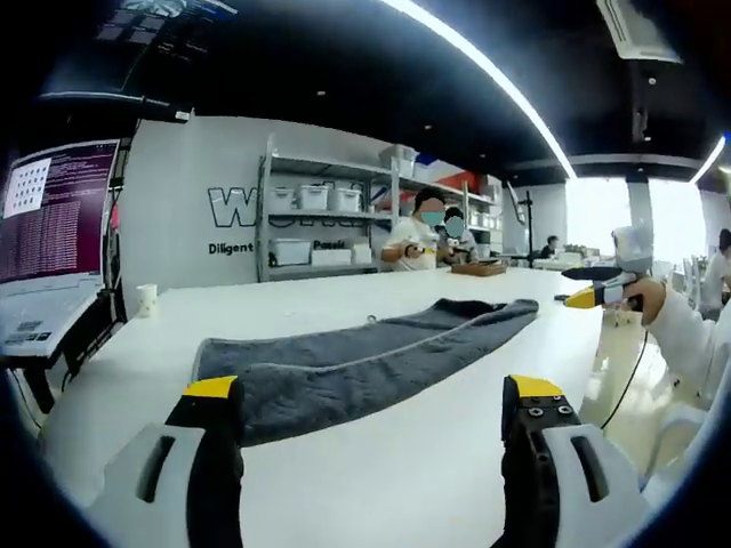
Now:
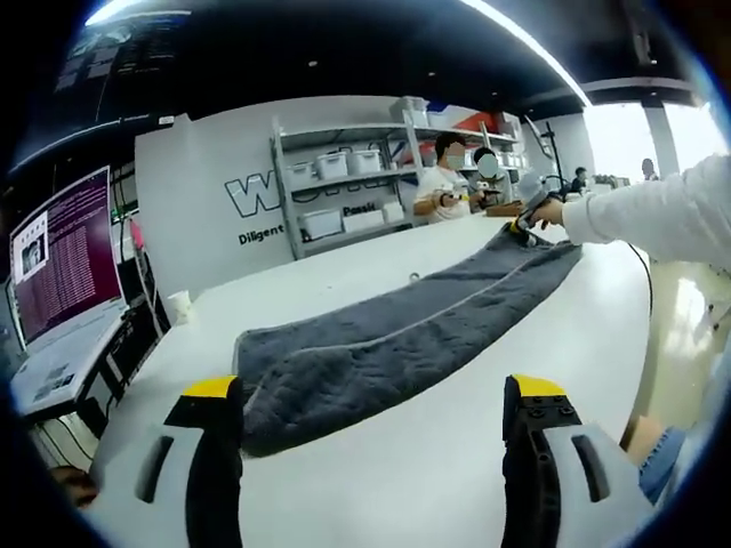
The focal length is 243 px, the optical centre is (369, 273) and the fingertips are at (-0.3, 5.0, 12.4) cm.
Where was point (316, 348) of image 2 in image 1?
[275, 365]
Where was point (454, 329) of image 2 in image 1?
[400, 368]
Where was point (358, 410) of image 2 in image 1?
[309, 423]
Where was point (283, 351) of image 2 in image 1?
[242, 363]
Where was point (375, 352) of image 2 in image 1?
[327, 377]
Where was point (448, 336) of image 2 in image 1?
[394, 373]
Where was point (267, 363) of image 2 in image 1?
[227, 371]
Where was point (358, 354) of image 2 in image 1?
[312, 377]
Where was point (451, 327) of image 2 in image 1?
[399, 366]
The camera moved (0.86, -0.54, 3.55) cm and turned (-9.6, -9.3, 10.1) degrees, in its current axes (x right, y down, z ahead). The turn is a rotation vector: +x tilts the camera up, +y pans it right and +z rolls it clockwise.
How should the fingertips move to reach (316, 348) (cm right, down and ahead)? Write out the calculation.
In image 1: (275, 365)
Lens distortion: too large to triangulate
Estimated depth ≈ 24.4 cm
Right of the camera ≈ -5.7 cm
Down from the camera ≈ 8.0 cm
Offset = (right, down, depth) - fingertips = (-5.7, 8.0, 24.4) - (-0.3, 5.0, 12.4) = (-5.4, 3.0, 12.0) cm
Would the fingertips close on that exact spot? no
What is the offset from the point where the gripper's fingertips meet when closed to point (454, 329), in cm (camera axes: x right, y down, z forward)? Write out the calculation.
In image 1: (400, 368)
Lens distortion: too large to triangulate
Estimated depth ≈ 27.8 cm
Right of the camera ≈ 10.2 cm
Down from the camera ≈ 6.8 cm
Offset = (right, down, depth) - fingertips = (10.2, 6.8, 27.8) - (-0.3, 5.0, 12.4) = (10.5, 1.8, 15.4) cm
Would the fingertips close on that exact spot? no
